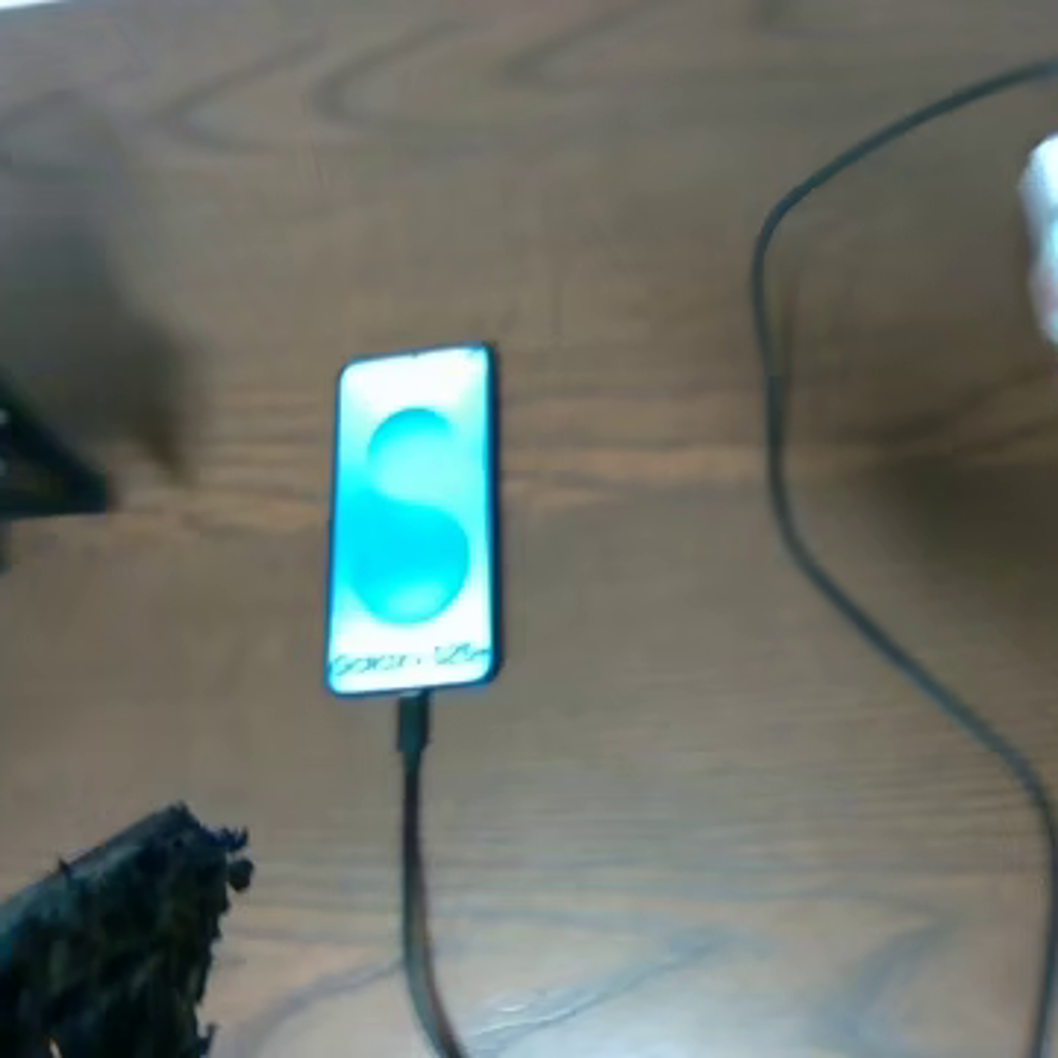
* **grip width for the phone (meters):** 0.073
